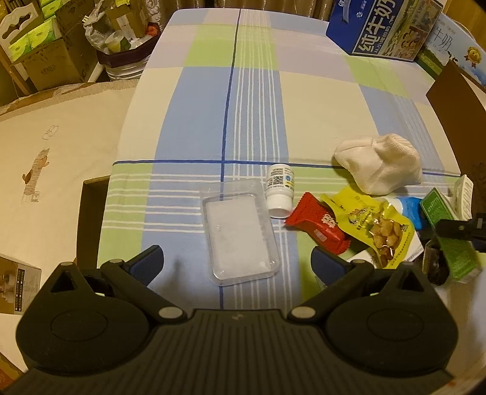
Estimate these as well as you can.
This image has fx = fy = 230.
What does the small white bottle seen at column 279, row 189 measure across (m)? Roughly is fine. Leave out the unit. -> 0.03
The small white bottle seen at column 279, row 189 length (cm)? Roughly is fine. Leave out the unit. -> 5
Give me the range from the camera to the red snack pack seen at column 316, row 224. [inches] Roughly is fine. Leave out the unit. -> 7
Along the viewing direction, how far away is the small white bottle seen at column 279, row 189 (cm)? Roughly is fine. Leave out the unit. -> 20
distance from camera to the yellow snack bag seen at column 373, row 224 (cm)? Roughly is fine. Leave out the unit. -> 19
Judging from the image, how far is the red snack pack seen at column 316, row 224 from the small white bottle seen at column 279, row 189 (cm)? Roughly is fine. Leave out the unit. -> 5
